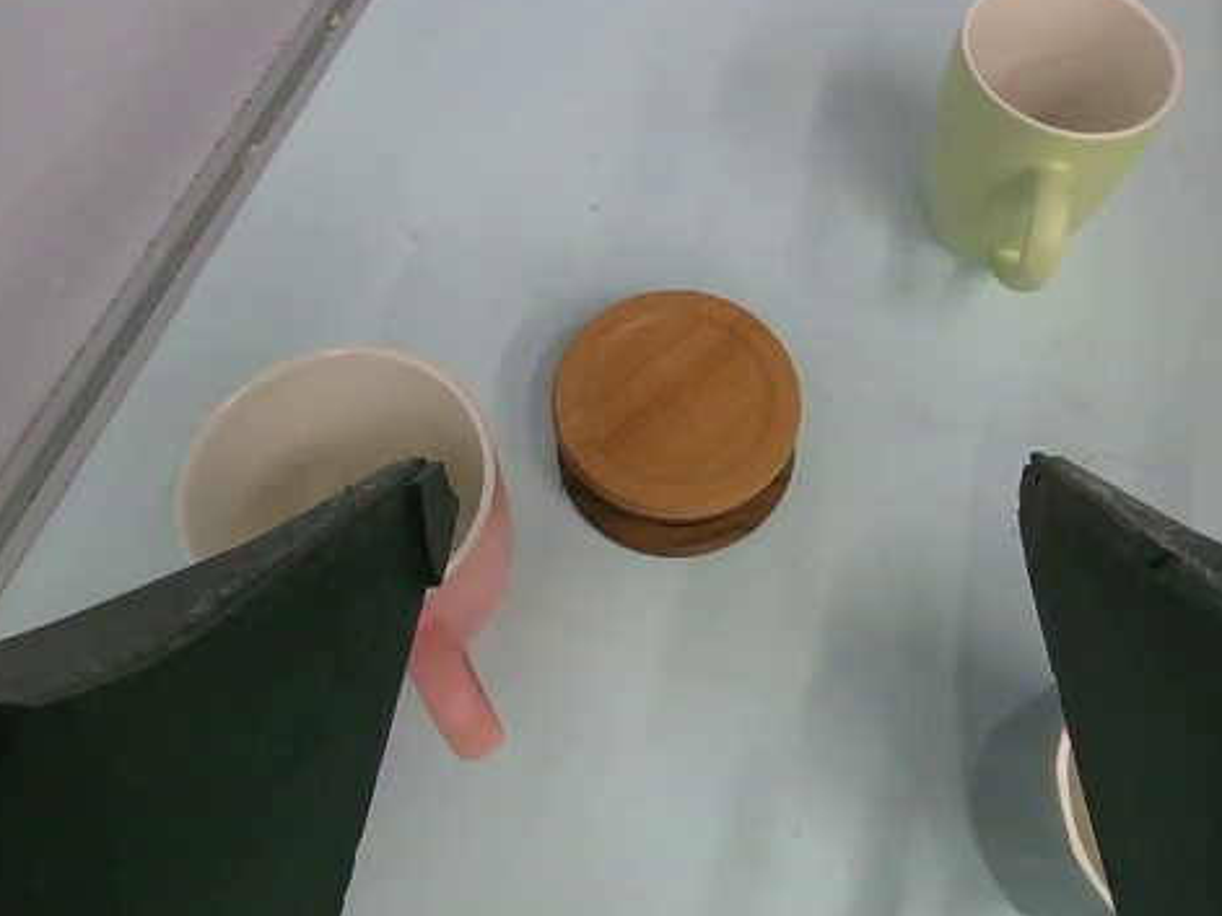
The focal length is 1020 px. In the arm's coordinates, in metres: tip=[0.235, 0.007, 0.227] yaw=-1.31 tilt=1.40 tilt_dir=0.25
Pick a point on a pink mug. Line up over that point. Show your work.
Pink mug: at (333, 413)
Where the gripper would land: (694, 744)
Error right in the picture ≈ -0.110 m
Error up in the picture ≈ 0.079 m
Picture right, in the arm's axes = (cos(yaw), sin(yaw)) = (cos(-1.31), sin(-1.31)) = (0.258, -0.966)
Picture up, in the arm's axes = (-sin(yaw), cos(yaw)) = (0.966, 0.258)
Move = error right × picture right + error up × picture up = -0.110 × (0.258, -0.966) + 0.079 × (0.966, 0.258) = (0.048, 0.127) m
Target = tip + move = (0.235, 0.007) + (0.048, 0.127) = (0.283, 0.134) m
Length of the move = √(0.048² + 0.127²) = 0.136 m
Already lined up (within 0.02 m)? 0.136 ≥ 0.02, so no
